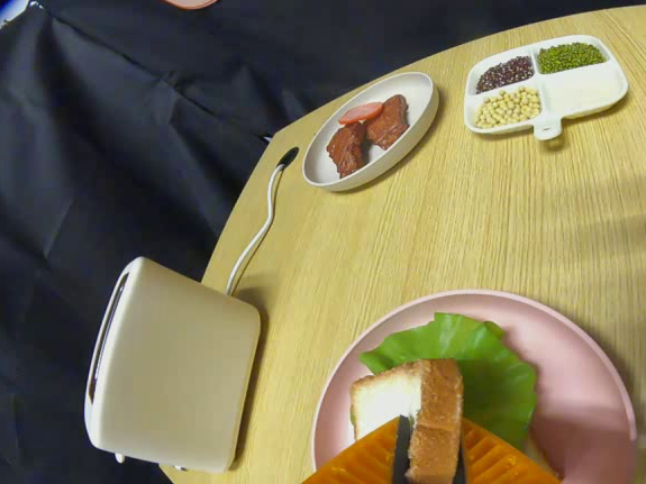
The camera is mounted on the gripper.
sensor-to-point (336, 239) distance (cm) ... 38.7
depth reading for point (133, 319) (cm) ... 28.8
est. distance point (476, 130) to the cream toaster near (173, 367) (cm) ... 36.0
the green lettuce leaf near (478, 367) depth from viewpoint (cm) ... 17.0
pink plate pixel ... (579, 382)
